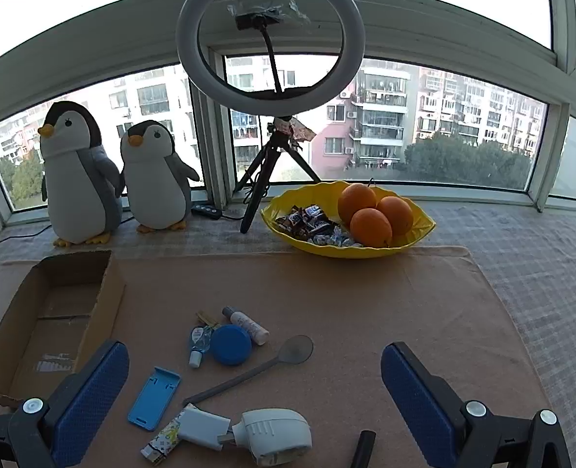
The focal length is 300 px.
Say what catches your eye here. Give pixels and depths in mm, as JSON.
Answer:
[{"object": "mat", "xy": [399, 307], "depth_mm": 398}]

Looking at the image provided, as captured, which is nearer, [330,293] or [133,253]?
[330,293]

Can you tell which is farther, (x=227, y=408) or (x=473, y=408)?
(x=227, y=408)

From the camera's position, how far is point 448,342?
34.4cm

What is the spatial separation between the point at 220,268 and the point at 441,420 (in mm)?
431

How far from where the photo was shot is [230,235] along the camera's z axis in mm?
542

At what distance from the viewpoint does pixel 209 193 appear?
2.022 feet

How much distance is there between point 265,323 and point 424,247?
32.3cm

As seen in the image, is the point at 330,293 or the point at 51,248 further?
the point at 51,248

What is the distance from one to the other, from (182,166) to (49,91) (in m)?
0.364

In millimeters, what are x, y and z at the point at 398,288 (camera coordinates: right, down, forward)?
(170, 79, 430)

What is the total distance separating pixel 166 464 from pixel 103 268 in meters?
0.320

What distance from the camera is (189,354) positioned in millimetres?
333

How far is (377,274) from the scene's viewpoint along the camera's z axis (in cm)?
45.5

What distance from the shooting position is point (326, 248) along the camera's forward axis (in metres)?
0.433

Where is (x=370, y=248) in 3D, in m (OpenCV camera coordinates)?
(0.121, 0.020, 0.427)

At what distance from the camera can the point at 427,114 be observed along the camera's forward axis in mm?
590

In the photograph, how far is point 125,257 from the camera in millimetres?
490
